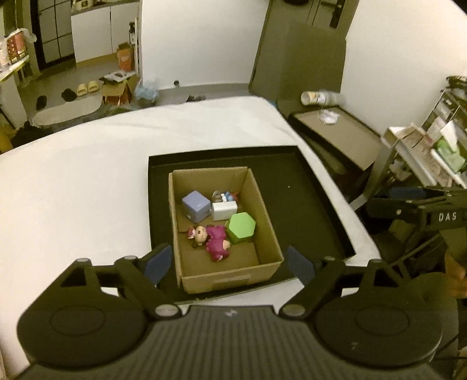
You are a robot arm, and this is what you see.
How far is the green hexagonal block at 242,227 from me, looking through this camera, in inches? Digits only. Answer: 15.2
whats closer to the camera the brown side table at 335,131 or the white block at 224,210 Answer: white block
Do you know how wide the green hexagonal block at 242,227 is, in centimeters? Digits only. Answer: 5.6
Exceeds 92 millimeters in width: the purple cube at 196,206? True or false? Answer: False
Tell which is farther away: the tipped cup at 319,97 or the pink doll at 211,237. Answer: tipped cup
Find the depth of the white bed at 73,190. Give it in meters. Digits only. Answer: 0.417
